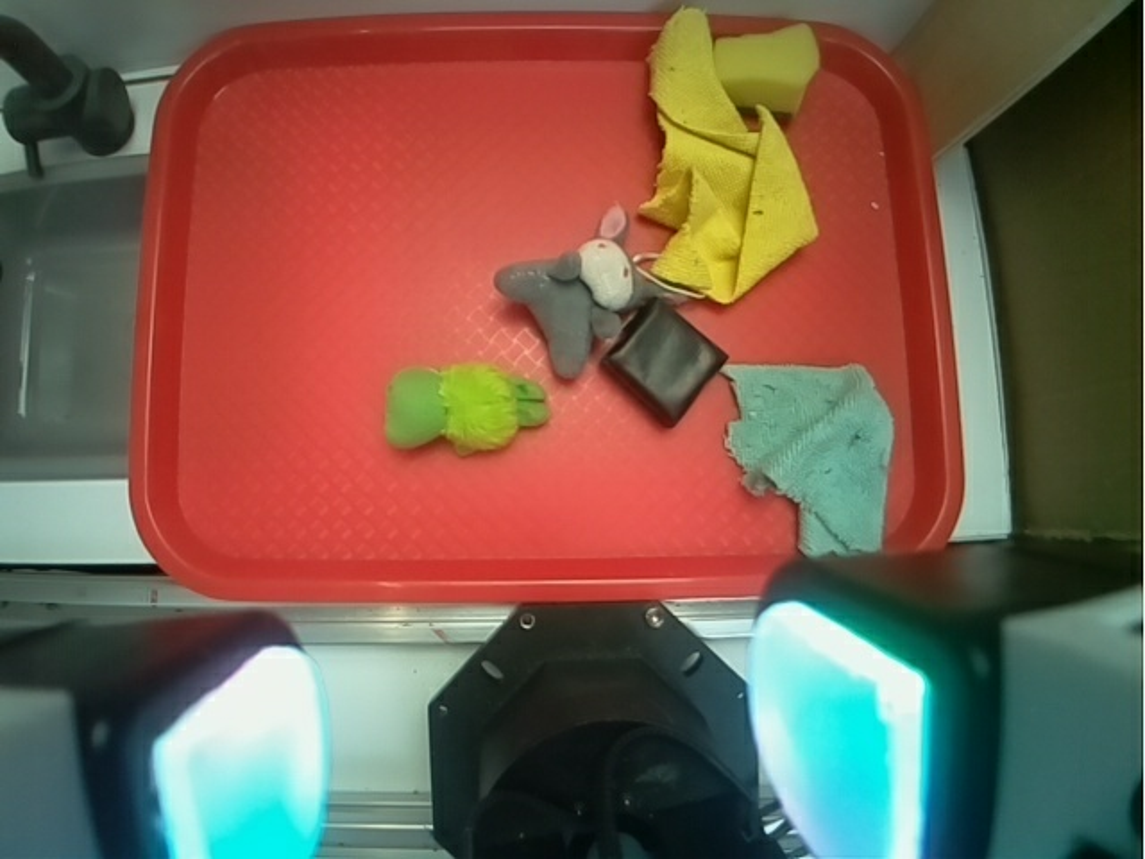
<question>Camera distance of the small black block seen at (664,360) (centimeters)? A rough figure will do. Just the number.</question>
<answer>28</answer>
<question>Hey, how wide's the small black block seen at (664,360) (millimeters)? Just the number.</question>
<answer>46</answer>
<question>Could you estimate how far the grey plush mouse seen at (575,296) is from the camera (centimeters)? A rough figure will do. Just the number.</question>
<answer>27</answer>
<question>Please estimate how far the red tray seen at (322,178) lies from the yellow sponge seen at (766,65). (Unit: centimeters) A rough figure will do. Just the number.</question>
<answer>24</answer>
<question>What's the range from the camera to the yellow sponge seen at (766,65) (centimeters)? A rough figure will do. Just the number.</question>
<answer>29</answer>
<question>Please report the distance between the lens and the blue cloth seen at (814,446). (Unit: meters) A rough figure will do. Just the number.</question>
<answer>0.28</answer>
